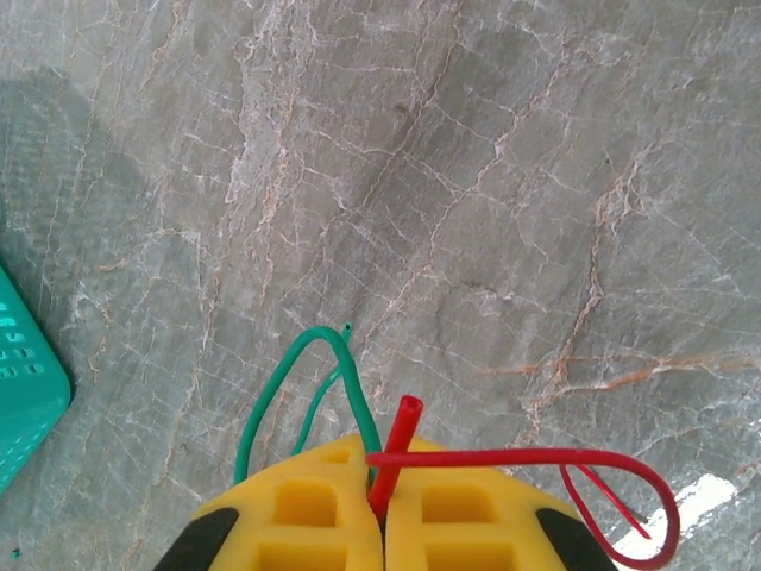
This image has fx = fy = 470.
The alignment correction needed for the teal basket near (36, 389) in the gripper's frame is 176 mm to the left and 77 mm down.
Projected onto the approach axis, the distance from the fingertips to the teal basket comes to 115 mm.
